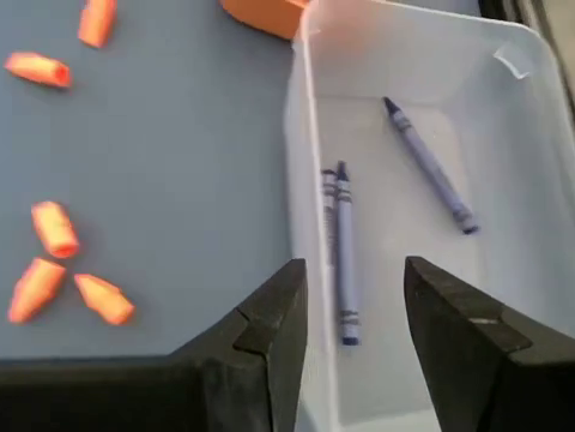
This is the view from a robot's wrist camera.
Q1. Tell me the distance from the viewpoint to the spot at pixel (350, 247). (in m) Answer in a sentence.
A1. The camera is 0.199 m from the spot at pixel (350, 247).

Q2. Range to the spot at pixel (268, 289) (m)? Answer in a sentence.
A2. I'd estimate 0.084 m.

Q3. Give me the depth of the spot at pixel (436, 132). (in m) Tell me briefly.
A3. About 0.228 m.

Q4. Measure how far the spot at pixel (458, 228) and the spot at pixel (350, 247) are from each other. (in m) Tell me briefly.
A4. About 0.068 m, straight-line.

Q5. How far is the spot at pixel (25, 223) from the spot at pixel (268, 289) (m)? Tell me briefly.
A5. Close to 0.138 m.

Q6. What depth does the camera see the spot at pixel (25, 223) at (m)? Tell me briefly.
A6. Somewhere near 0.172 m.

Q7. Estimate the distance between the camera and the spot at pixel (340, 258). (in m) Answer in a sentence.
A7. That's 0.197 m.

